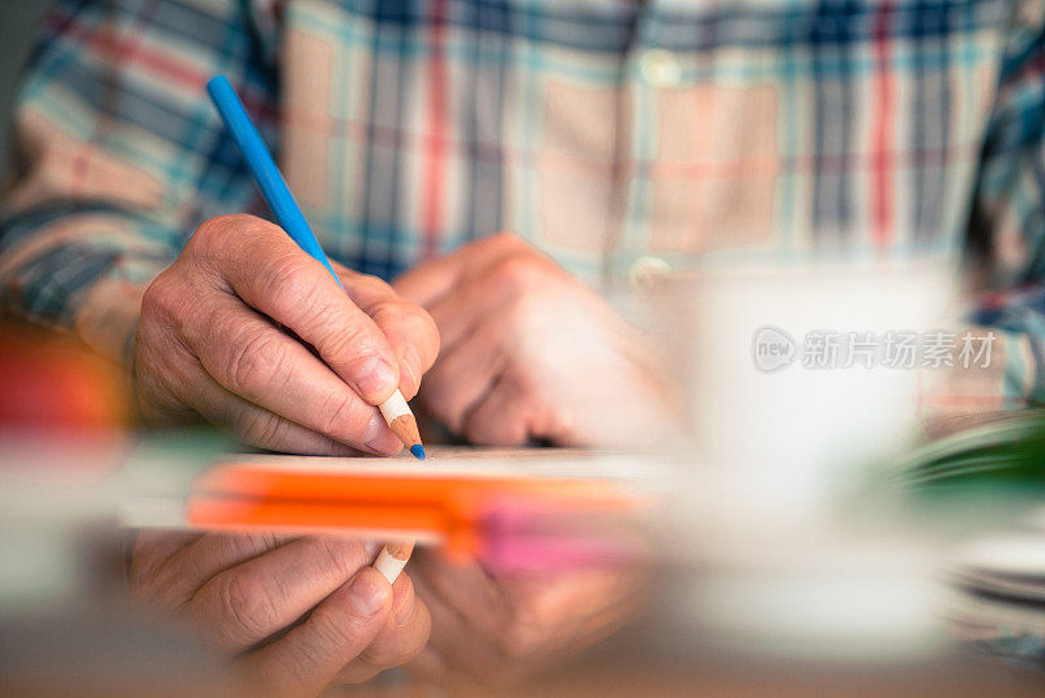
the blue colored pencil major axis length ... 0.160m.
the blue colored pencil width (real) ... 0.008m.
